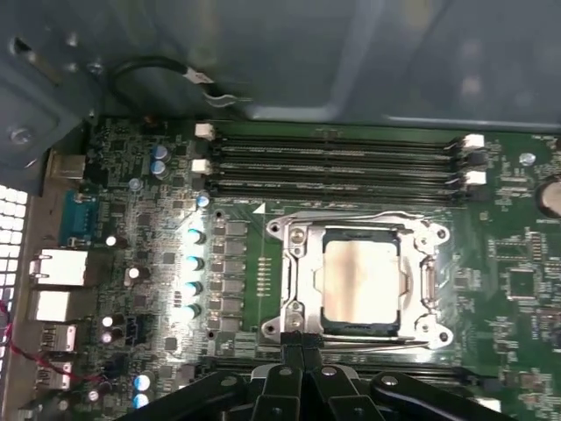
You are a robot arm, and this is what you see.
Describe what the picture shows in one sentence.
A black gripper reaches in from the bottom edge over a green computer motherboard with a metal-framed processor socket, black memory slots and rows of ports along the left side.
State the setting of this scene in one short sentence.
It is the inside of an open metal computer case.
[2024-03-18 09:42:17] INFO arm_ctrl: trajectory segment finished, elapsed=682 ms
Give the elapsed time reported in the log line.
682 ms
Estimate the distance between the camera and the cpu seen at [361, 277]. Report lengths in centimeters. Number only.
18.7
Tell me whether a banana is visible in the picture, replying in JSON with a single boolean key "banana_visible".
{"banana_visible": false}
